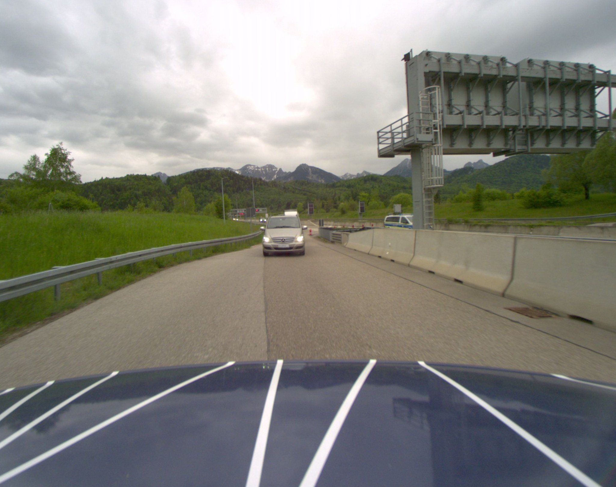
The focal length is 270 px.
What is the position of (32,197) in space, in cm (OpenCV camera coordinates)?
(-1705, -282, 1513)

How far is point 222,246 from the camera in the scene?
576 inches

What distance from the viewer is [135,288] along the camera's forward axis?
6.78 metres

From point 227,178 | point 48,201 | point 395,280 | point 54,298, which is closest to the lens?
point 54,298

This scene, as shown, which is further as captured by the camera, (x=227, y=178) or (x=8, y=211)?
(x=227, y=178)

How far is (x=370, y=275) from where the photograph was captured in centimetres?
852

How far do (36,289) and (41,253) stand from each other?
466cm

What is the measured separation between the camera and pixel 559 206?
45495 mm

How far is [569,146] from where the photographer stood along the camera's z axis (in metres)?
16.9

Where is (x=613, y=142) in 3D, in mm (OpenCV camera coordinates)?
(38461, -13052, 38343)

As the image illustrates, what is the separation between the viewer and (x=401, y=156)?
14.4m

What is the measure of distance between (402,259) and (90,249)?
11.2m

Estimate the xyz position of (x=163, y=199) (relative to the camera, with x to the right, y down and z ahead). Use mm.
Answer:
(-23857, -7140, 42327)

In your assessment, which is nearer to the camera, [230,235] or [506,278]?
[506,278]

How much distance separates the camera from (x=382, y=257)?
36.8 ft

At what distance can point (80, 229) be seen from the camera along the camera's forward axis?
34.2ft

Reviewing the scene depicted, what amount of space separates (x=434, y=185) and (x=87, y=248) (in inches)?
555

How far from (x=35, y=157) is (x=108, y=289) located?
4403cm

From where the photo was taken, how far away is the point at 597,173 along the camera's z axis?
3926 centimetres

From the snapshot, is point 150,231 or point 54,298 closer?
point 54,298

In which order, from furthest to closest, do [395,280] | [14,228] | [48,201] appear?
[48,201] > [14,228] > [395,280]

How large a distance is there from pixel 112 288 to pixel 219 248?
8.19 metres

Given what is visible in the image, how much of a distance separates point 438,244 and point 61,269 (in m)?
10.8
